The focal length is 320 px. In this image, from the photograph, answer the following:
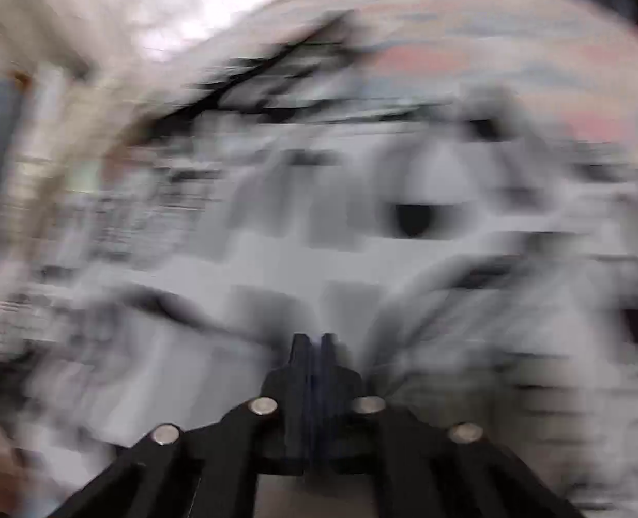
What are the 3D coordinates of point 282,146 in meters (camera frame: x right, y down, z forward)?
(-0.026, -0.080, 0.214)

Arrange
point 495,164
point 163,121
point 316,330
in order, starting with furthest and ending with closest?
point 163,121 > point 495,164 > point 316,330

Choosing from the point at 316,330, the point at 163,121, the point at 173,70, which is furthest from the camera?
the point at 173,70

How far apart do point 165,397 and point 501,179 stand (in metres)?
0.201

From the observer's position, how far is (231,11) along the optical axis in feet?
2.916

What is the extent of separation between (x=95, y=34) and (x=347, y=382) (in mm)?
1500

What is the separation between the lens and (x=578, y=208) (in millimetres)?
116

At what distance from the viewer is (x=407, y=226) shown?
0.146 m

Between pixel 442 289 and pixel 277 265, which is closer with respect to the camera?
pixel 442 289

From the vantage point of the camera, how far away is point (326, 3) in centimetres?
52.4

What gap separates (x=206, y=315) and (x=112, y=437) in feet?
0.290

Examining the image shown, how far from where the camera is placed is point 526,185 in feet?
0.446

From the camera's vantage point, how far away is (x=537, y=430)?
78 millimetres

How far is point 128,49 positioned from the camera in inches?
37.60

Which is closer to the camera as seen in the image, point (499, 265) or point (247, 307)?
point (499, 265)

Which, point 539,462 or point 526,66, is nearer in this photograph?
point 539,462

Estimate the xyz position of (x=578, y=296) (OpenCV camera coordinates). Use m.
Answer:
(0.106, 0.015, 0.097)

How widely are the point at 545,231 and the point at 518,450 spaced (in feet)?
0.313

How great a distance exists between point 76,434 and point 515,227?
0.264 meters

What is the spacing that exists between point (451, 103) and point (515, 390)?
0.192 m

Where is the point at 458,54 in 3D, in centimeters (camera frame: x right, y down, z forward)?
(14.0, -20.5, 24.7)

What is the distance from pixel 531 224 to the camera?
0.124m

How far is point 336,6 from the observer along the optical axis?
0.477 m
